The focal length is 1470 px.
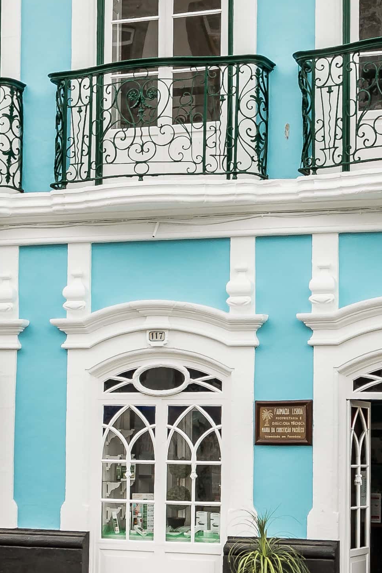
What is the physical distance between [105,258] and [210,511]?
2.07m

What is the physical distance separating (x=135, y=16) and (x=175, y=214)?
5.55 ft

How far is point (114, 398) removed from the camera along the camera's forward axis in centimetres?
1131

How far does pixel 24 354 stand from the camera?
11.6m

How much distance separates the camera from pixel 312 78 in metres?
10.6

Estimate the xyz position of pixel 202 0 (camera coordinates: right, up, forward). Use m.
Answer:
(0.09, 2.21, 11.29)

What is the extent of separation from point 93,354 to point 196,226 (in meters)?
1.30

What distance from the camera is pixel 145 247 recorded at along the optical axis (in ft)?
36.8

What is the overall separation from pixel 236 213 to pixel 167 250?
638 mm

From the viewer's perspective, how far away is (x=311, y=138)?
34.7 feet

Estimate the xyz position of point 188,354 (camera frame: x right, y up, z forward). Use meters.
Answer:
(-0.02, -0.50, 11.05)

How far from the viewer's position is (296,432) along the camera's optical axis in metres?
10.7

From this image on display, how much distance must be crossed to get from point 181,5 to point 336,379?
10.3ft

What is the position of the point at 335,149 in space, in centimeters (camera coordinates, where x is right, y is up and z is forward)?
(103, 99, 1053)

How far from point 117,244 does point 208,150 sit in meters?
1.03

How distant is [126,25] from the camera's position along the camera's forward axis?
37.9 feet

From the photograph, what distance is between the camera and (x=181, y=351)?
36.2ft

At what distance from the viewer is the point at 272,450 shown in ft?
35.3
